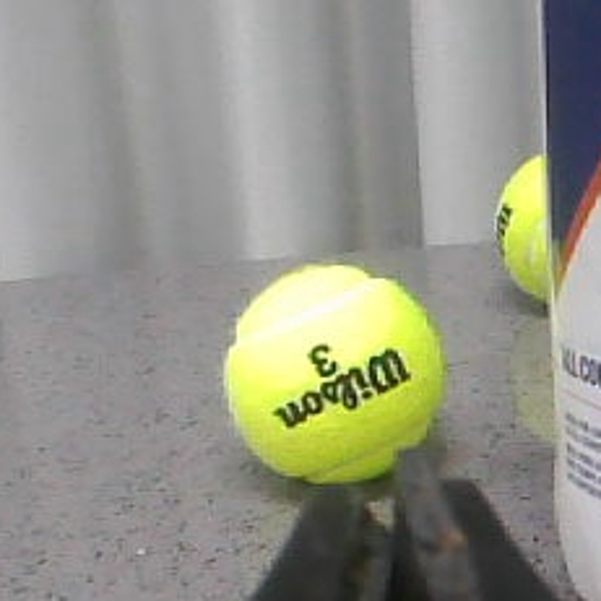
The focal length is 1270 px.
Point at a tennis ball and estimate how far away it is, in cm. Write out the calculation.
Pixel: (336, 357)
Endpoints: (225, 374), (443, 374)
Size in pixels = 443 - 225 = 218 px
Real size ≈ 6.6 cm
Distance = focal length * real size / size in pixels = 1270 * 6.6 / 218 = 38.4 cm
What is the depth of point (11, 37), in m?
0.65
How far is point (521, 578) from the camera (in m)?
0.10
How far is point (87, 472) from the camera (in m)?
0.43
